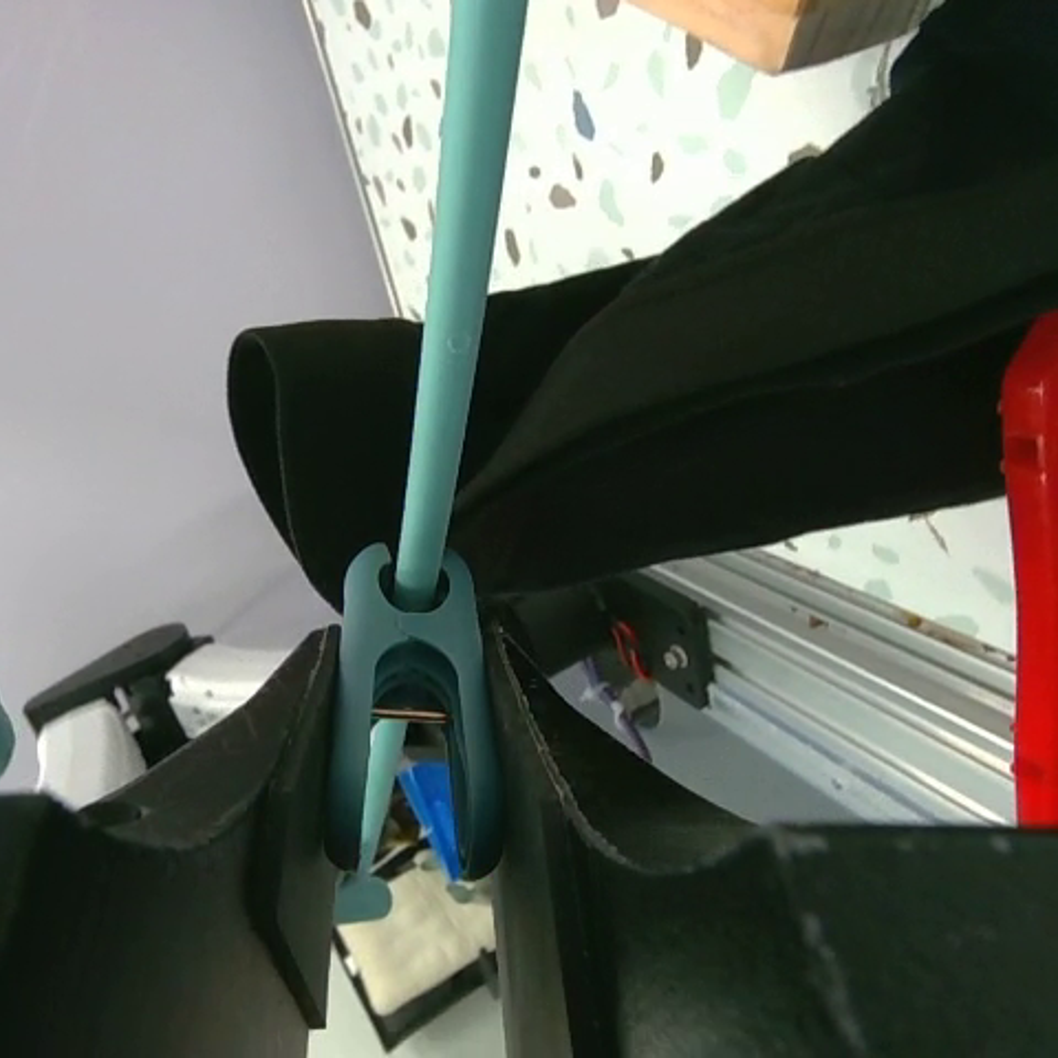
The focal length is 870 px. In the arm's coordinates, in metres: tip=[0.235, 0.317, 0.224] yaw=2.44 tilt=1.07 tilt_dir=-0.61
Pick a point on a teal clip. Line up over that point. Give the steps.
Teal clip: pixel (413, 644)
Going straight down, the gripper lands at: (840, 440)
Gap right in the image ~ 0.010 m (as if seen from straight overhead; perspective puts the point's pixel left of the landing spot)
Gap up in the image ~ 0.021 m (as if seen from straight overhead; perspective puts the point's pixel below the landing spot)
Image right, in the arm's axes = (cos(yaw), sin(yaw)) = (cos(2.44), sin(2.44)) = (-0.764, 0.645)
Image up, in the arm's axes = (-sin(yaw), cos(yaw)) = (-0.645, -0.764)
Move = gap right * image right + gap up * image up = 0.010 * (-0.764, 0.645) + 0.021 * (-0.645, -0.764) = (-0.021, -0.010) m
Target = tip + move = (0.235, 0.317) + (-0.021, -0.010) = (0.214, 0.307) m
Length of the move = sqrt((-0.021)**2 + (-0.010)**2) = 0.023 m
Lined up before the move (within 0.02 m)? 0.023 >= 0.02, so no
